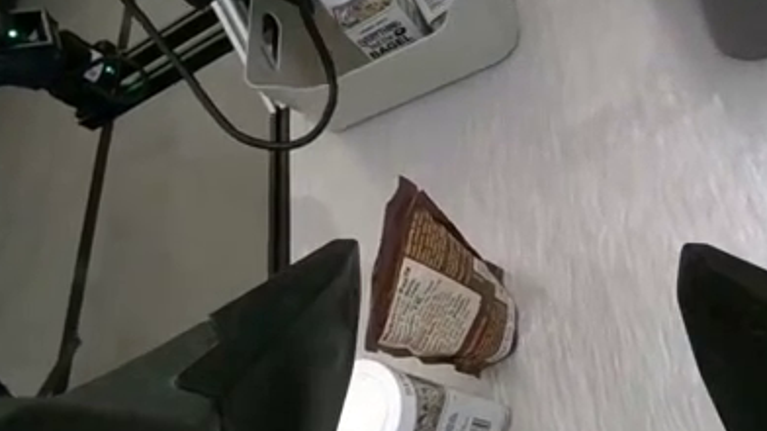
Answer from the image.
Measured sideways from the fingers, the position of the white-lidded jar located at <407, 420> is 3.4 centimeters left.
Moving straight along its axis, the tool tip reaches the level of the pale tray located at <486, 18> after 33.2 centimeters.
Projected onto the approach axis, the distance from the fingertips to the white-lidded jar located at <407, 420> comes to 11.2 centimeters.
